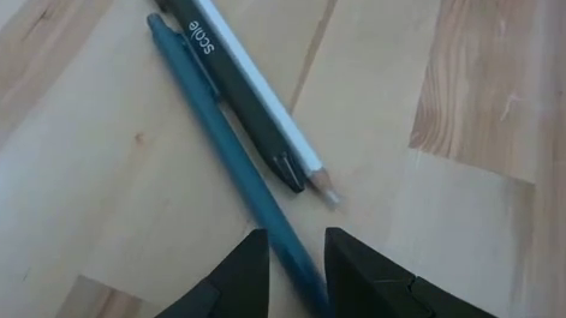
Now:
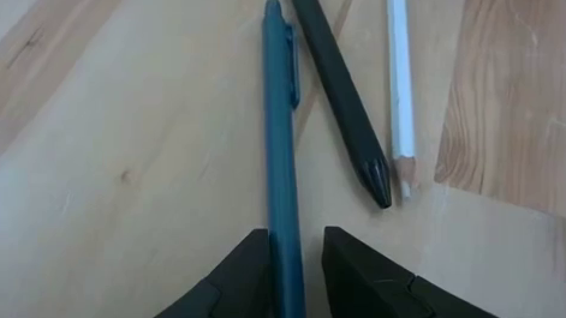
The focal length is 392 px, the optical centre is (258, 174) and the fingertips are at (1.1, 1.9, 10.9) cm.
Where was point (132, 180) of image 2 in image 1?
[146, 142]
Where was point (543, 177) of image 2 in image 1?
[501, 144]
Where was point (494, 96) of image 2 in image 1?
[464, 74]
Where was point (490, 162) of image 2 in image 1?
[458, 131]
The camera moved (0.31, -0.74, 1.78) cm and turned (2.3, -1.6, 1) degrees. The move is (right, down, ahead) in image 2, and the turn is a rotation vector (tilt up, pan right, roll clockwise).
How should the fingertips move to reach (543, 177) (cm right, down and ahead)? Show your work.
Same point in image 1: (501, 144)
Lens distortion: small
Without the rotation = (501, 144) rotated by (-2.3, 1.6, -1) degrees = (515, 155)
Disparity in x = 515 - 543 = -28 px
Pixels from centre = 515 - 258 = 257 px
Depth = (focal length × move right - pixels from centre × move ahead) / disparity = (392 × 0.31 - 257 × 1.78) / (-28) = (121.52 - 457.46) / (-28) = -335.94 / (-28) = 12.0 cm
Right of the camera = (x - centre x) × depth / focal length = (543 - 258) × 12.0 / 392 = 8.7 cm
Down from the camera = (y - centre y) × depth / focal length = (177 - 174) × 12.0 / 392 = 0.1 cm
From the fingertips = (right, down, depth) - fingertips = (8.7, 0.1, 12.0) - (1.1, 1.9, 10.9) = (7.6, -1.8, 1.1) cm
If I closed now, would that point be between the fingertips? no
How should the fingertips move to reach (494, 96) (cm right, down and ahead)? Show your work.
Same point in image 1: (464, 74)
Lens distortion: small
Without the rotation = (464, 74) rotated by (-2.3, 1.6, -1) degrees = (474, 86)
Disparity in x = 474 - 494 = -20 px
Pixels from centre = 474 - 258 = 216 px
Depth = (focal length × move right - pixels from centre × move ahead) / disparity = (392 × 0.31 - 216 × 1.78) / (-20) = (121.52 - 384.48) / (-20) = -262.96 / (-20) = 13.1 cm
Right of the camera = (x - centre x) × depth / focal length = (494 - 258) × 13.1 / 392 = 7.9 cm
Down from the camera = (y - centre y) × depth / focal length = (96 - 174) × 13.1 / 392 = -2.6 cm
From the fingertips = (right, down, depth) - fingertips = (7.9, -2.6, 13.1) - (1.1, 1.9, 10.9) = (6.8, -4.5, 2.2) cm
If I closed now, would that point be between the fingertips? no
